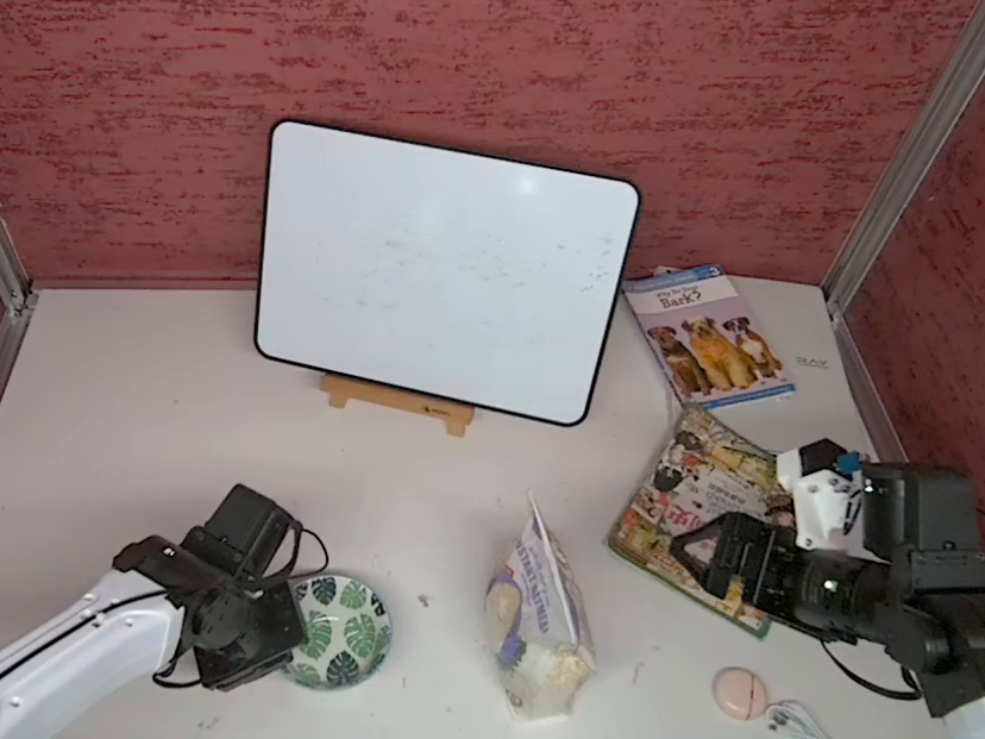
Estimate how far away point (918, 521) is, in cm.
55.1
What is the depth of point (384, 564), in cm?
96.0
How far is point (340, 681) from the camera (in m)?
0.852
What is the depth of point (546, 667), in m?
0.783
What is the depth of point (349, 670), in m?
0.859
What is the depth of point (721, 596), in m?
0.662
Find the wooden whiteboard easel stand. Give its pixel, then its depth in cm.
(458, 420), 105.1 cm
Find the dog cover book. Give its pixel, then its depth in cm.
(714, 354), 113.1 cm
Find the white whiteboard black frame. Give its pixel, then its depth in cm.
(480, 287), 97.5 cm
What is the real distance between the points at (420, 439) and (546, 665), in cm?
35.6
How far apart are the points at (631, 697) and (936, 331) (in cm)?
60.3
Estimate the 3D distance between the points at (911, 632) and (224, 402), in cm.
79.7
